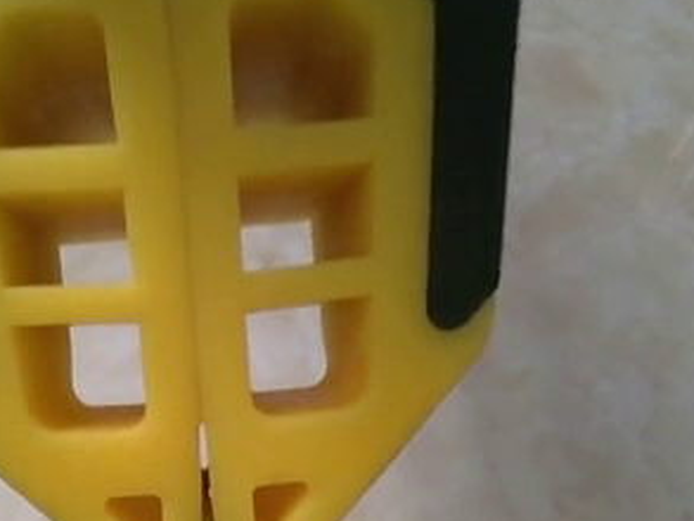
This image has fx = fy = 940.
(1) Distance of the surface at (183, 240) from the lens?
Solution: Looks like 73 millimetres.
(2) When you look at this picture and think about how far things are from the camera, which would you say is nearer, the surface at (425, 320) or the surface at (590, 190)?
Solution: Pretty sure it's the surface at (425, 320).
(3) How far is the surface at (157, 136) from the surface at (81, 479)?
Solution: They're about 30 millimetres apart.
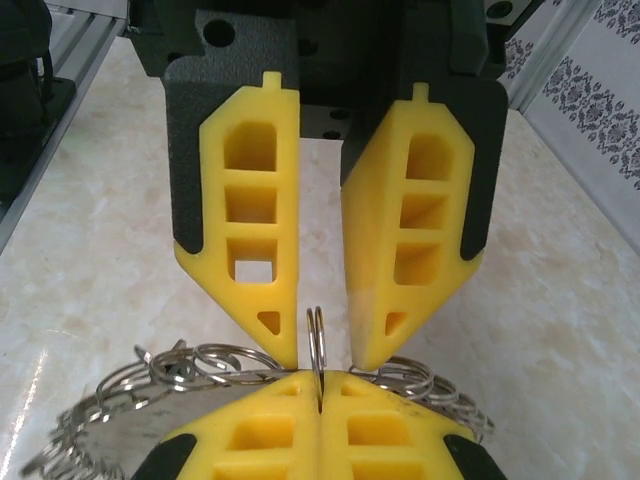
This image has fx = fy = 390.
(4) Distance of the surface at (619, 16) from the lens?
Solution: Looks like 616 millimetres.
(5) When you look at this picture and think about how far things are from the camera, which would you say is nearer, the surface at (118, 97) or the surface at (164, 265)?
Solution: Pretty sure it's the surface at (164, 265).
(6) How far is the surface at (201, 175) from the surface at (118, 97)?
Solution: They're about 477 millimetres apart.
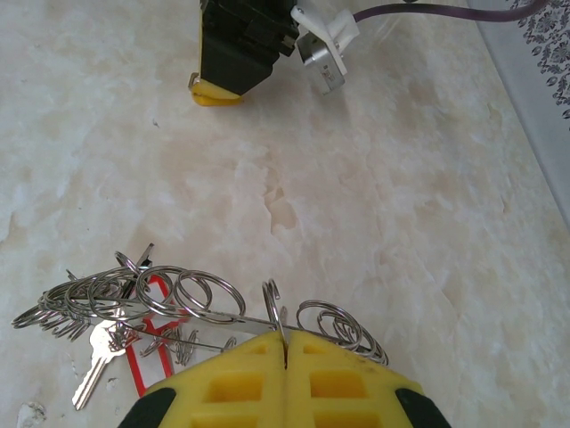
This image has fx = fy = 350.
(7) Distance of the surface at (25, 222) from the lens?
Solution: Looks like 228 millimetres.
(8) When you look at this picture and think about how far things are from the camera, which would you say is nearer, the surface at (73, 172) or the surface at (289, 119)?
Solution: Pretty sure it's the surface at (73, 172).
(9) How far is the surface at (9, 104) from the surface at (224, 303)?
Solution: They're about 213 millimetres apart.
